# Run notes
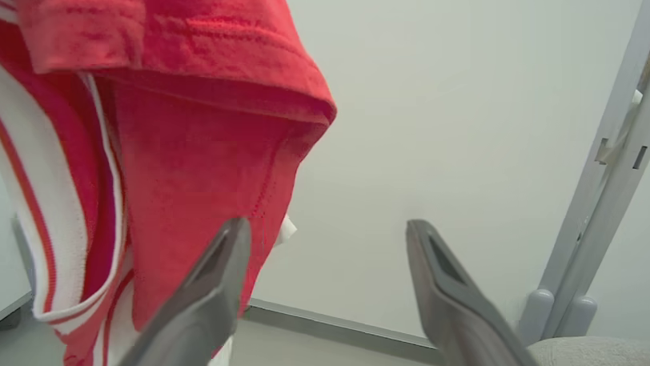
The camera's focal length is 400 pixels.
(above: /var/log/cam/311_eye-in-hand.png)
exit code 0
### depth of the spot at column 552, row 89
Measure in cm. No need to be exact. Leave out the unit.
59

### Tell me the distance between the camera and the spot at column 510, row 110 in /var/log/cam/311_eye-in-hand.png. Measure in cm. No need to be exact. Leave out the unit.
61

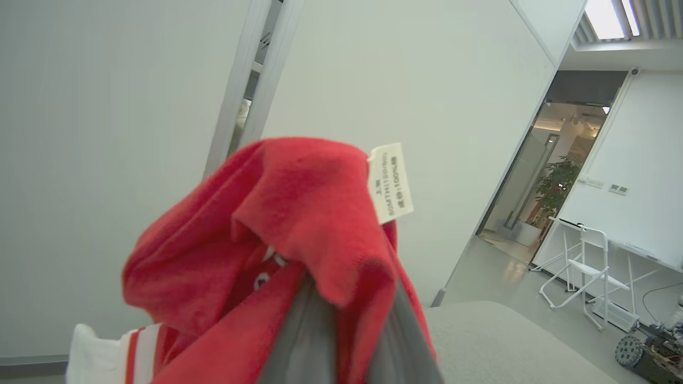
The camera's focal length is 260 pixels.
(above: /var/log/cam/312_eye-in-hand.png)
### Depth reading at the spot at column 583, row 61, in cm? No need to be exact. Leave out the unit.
293

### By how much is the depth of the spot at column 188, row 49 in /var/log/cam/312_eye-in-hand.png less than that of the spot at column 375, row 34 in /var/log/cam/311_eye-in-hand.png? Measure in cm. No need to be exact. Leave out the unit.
18

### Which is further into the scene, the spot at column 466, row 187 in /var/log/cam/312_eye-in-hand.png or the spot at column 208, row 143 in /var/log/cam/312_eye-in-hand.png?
spot at column 466, row 187 in /var/log/cam/312_eye-in-hand.png

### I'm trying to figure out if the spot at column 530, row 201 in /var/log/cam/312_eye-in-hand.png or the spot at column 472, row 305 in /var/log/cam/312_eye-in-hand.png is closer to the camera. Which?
spot at column 472, row 305 in /var/log/cam/312_eye-in-hand.png

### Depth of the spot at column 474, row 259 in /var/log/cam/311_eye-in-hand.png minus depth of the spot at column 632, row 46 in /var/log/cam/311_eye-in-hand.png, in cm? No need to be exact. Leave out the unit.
11

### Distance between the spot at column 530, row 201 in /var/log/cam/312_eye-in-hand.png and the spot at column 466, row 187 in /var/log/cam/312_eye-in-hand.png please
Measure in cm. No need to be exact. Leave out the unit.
375

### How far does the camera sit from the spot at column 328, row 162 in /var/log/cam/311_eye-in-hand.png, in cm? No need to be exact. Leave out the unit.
69

